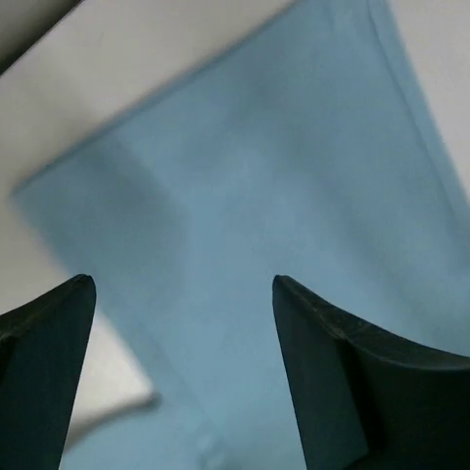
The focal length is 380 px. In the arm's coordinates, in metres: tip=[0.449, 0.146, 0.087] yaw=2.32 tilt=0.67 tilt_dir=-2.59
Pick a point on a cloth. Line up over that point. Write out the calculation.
Cloth: at (294, 159)
Spot straight below the gripper: (168, 242)
Offset right in the image: about 0.071 m
Offset up in the image: about 0.045 m
Image right, in the arm's axes = (cos(yaw), sin(yaw)) = (cos(2.32), sin(2.32)) = (-0.681, 0.732)
Image up, in the arm's axes = (-sin(yaw), cos(yaw)) = (-0.732, -0.681)
Move = offset right * image right + offset up * image up = 0.071 * (-0.681, 0.732) + 0.045 * (-0.732, -0.681) = (-0.081, 0.021) m
Goal = tip + move = (0.449, 0.146) + (-0.081, 0.021) = (0.368, 0.167) m
Distance to move = sqrt((-0.081)^2 + 0.021^2) = 0.084 m
Lined up already (within 0.02 m)? 0.084 >= 0.02, so no
